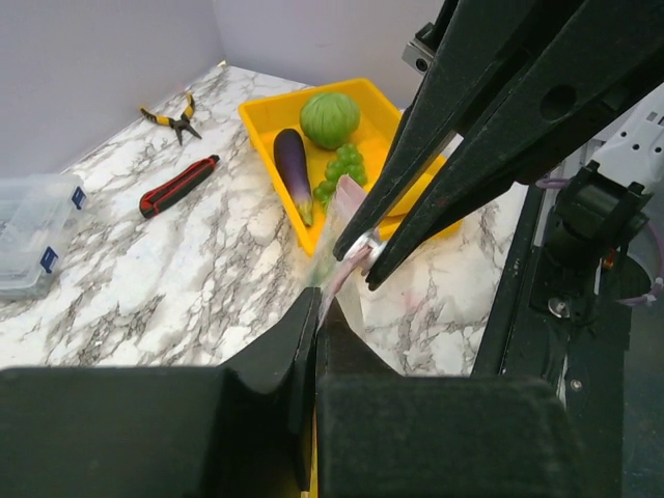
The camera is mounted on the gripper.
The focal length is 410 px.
Pixel (x=467, y=153) to pixel (x=298, y=161), how far? In inches, please.
~20.8 in
What is the depth value of pixel (x=423, y=68)? In inches, please.
~6.7 in
What's the camera depth reading for pixel (x=260, y=197)? In inches, please.
~24.9 in
distance from camera to pixel (x=629, y=165)? In inches, please.
~16.3 in
Find the depth of pixel (x=224, y=35). In inches, please.
~35.7 in
